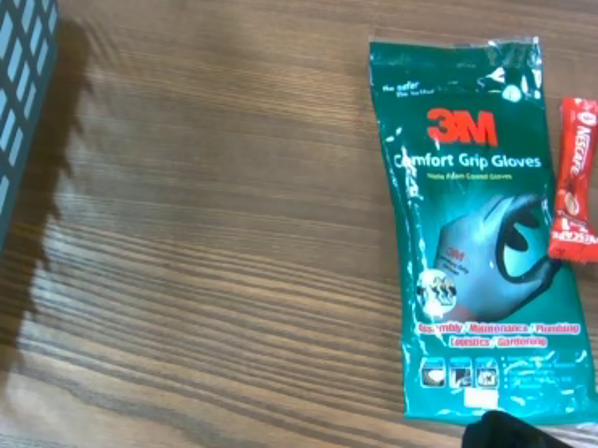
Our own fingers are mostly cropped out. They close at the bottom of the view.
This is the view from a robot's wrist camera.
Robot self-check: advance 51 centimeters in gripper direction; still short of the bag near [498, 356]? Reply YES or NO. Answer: NO
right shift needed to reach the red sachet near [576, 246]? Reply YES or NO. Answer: YES
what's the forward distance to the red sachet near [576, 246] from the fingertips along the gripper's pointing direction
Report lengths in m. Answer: 0.259 meters
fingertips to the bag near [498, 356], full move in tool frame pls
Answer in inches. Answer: right by 7.2 inches, down by 5.6 inches, forward by 8.4 inches
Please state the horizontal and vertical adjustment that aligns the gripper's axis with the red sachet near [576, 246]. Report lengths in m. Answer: right by 0.245 meters, down by 0.084 meters
